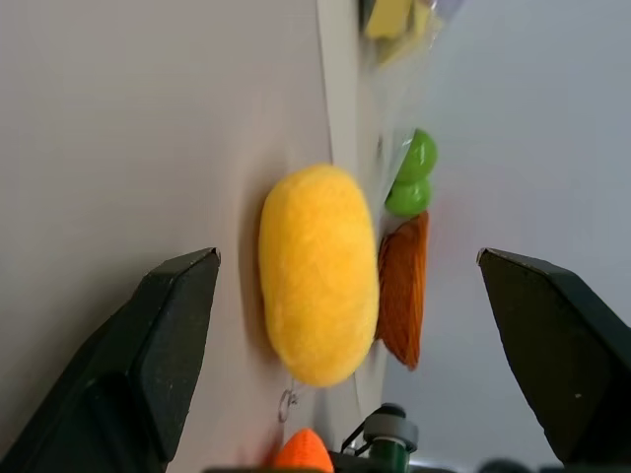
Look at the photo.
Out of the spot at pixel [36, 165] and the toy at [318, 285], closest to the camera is the spot at pixel [36, 165].
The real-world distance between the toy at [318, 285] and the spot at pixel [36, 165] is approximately 99 millimetres.
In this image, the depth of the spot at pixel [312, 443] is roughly 180 millimetres.
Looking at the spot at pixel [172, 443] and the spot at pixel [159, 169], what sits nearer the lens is the spot at pixel [172, 443].
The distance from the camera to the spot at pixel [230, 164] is 127 millimetres.
